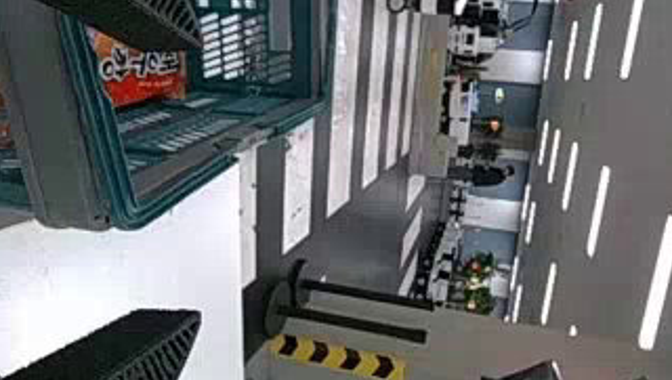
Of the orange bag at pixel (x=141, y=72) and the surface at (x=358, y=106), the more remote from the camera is the surface at (x=358, y=106).
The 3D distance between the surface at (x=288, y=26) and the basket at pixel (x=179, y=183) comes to 10.1 inches.
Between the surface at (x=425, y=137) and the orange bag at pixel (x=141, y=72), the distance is 271.6 inches.
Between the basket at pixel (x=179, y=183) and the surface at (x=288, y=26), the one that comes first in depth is the basket at pixel (x=179, y=183).
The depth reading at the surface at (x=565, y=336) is 112.0 inches.
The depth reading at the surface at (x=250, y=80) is 19.1 inches.
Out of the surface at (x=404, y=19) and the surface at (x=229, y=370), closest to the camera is the surface at (x=229, y=370).
